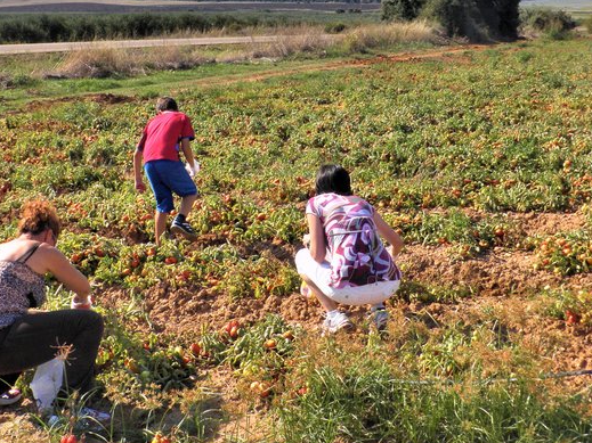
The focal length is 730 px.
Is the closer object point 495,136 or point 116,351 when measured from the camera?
point 116,351

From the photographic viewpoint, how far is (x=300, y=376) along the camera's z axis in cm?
425

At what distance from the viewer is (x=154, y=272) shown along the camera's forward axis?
617 cm

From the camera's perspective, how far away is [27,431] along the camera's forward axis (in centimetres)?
421

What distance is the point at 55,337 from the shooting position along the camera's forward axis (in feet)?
13.9

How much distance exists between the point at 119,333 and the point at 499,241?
346cm

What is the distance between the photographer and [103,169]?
32.0 ft

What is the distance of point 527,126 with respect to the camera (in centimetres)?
1078

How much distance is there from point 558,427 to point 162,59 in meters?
21.7

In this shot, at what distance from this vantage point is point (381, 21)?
4451cm

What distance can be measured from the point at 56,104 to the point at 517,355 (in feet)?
44.6

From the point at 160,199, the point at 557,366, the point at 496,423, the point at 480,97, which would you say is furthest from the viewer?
the point at 480,97

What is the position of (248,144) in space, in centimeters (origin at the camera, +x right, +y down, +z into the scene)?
(-73, -119, 1102)

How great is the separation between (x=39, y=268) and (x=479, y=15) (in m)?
43.4

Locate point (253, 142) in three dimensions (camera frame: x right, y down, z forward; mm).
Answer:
(-651, -1212, 11090)

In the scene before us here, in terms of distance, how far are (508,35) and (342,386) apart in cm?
4612

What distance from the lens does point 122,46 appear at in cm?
2623

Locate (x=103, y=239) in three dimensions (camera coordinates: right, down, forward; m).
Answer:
(-1.81, 0.17, 6.76)

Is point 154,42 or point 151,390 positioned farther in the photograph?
point 154,42

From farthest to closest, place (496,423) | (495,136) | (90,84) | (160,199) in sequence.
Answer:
(90,84) → (495,136) → (160,199) → (496,423)

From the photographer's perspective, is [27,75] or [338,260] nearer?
[338,260]

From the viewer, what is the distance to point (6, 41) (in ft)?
120

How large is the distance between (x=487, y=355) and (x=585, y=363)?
1.10 m
